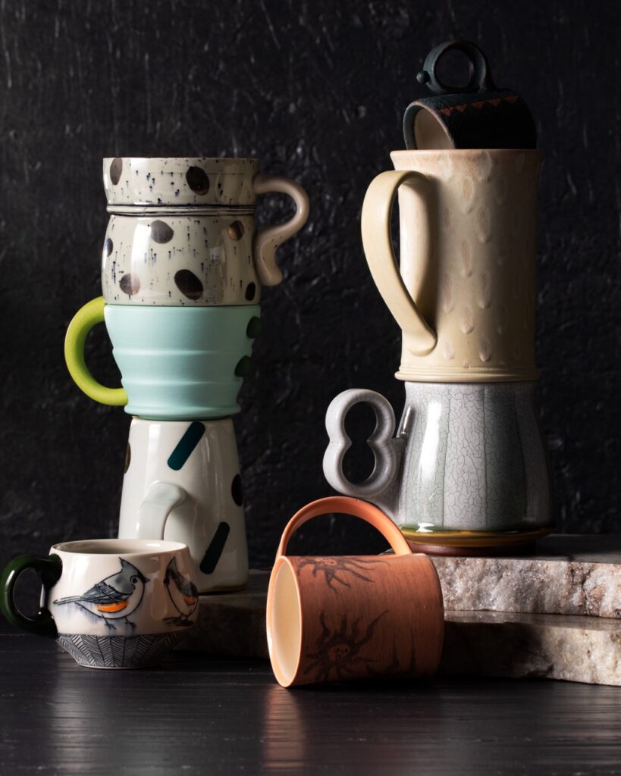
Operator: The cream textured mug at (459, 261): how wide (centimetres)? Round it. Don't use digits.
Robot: ten centimetres
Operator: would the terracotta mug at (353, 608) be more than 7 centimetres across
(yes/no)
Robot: yes
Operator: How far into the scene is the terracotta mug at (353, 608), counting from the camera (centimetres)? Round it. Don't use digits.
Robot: one hundred nineteen centimetres
